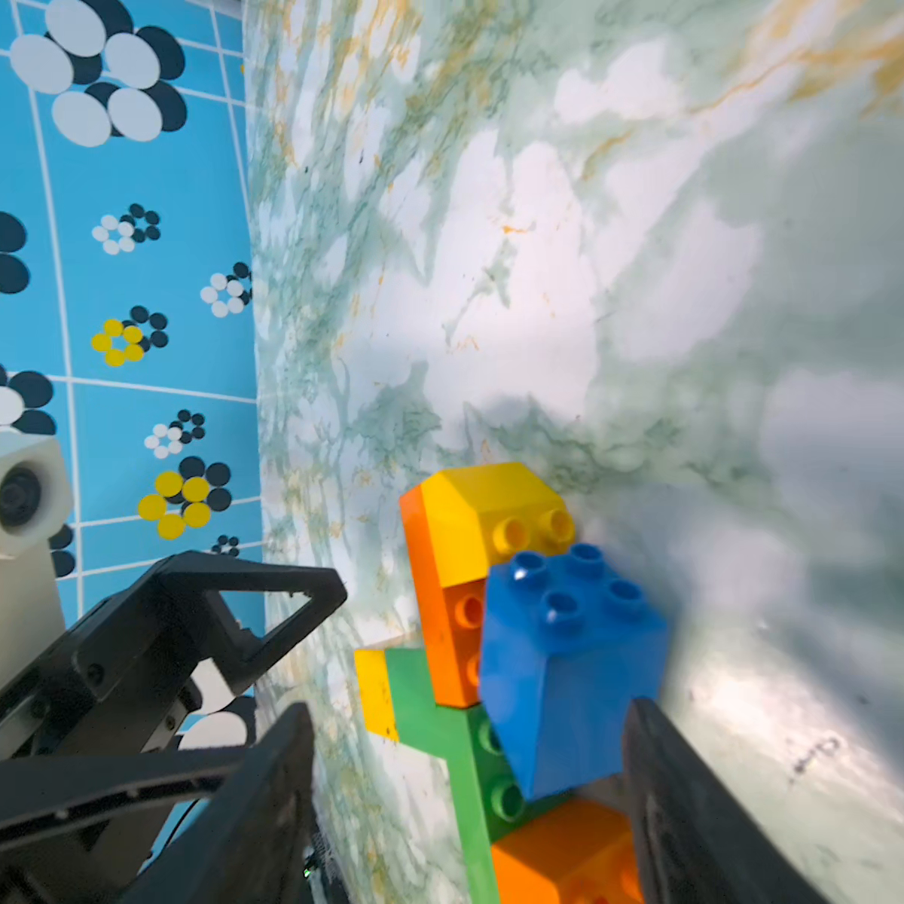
- What's the straight-line gap from fingertip to the orange brick seen at (453, 610), in mm? Roughly is fine. Leave out the unit.
= 51
- What's the straight-line gap from fingertip to the green brick seen at (448, 732), in mm? Roughly is fine. Leave out the unit.
= 60
- What's the straight-line gap from fingertip to the blue brick seen at (573, 635), in mm? Roughly is fine. Leave out the unit.
= 29
